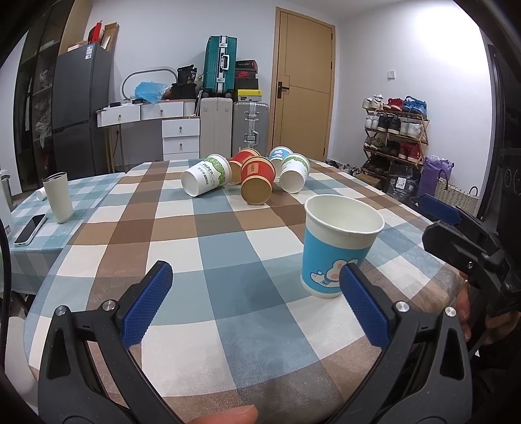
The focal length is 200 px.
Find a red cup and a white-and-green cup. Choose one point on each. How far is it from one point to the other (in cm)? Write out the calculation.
Red cup: pixel (256, 184), depth ≈ 38.2 cm
White-and-green cup: pixel (205, 178), depth ≈ 41.0 cm
Gap in the image plane ≈ 10.9 cm
Depth gap = 41.0 - 38.2 = 2.8 cm
Total distance = sqrt(gap in the image plane^2 + depth gap^2) = sqrt(10.9^2 + 2.8^2) = 11.3 cm
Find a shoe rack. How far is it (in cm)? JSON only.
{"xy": [396, 130], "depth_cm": 180.4}
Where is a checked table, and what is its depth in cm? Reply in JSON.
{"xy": [228, 228], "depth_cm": 31.4}
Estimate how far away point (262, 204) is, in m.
0.405
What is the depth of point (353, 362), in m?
0.120
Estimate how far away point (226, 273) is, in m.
0.225
